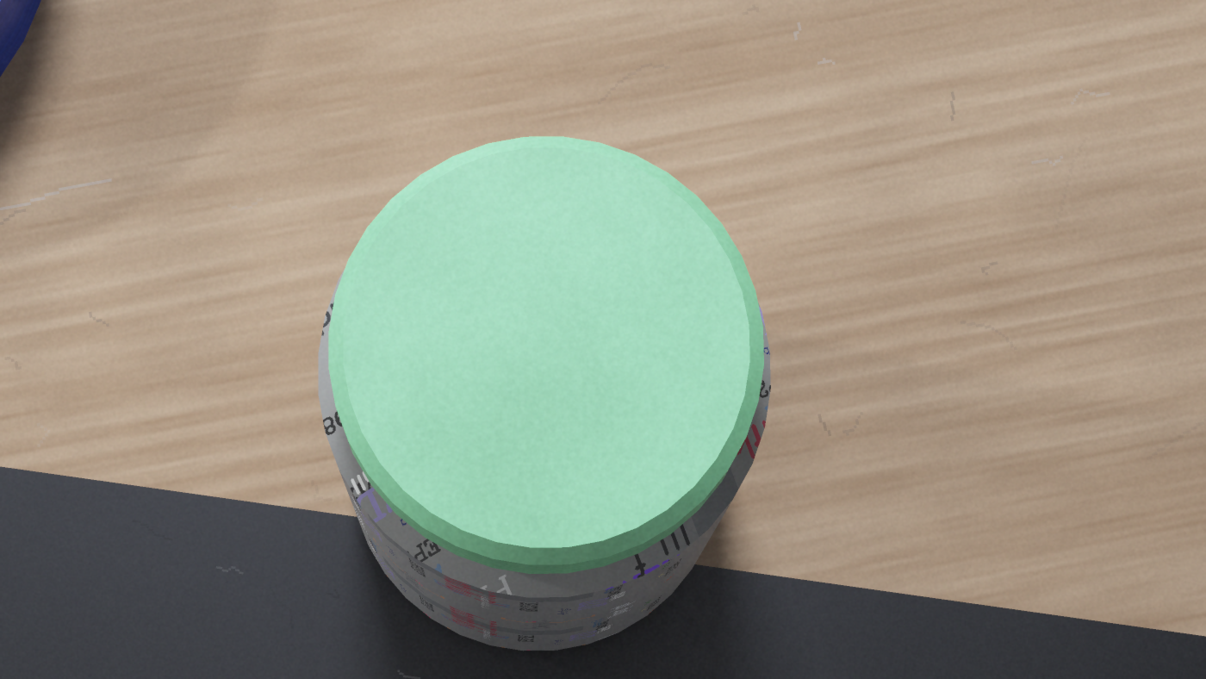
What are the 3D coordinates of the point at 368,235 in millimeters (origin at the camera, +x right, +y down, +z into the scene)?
(-31, -14, 392)

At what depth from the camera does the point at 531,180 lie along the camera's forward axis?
39.3cm

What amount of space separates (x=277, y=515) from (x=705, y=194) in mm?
91

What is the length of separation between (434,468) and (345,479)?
2.3cm

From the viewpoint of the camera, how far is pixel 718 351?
0.39 metres

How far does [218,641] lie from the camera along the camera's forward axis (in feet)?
1.63

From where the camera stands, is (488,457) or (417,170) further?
(417,170)

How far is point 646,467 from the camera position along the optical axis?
15.22 inches

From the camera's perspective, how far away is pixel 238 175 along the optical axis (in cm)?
51.2

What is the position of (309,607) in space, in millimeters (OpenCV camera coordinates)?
(-49, 44, 498)

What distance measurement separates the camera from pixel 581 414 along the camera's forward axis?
1.271ft

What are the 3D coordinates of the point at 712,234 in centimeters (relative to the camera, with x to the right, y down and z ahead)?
(1.4, -1.4, 39.2)

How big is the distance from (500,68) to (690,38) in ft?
0.11

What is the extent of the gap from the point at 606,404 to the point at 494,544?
23 millimetres

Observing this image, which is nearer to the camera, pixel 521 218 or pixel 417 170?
pixel 521 218

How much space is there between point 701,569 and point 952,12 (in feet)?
0.35

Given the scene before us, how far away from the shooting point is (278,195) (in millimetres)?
511

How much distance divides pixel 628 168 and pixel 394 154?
0.13 m

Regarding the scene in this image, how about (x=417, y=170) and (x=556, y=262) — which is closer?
(x=556, y=262)

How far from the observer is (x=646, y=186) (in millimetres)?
393

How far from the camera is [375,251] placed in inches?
15.37
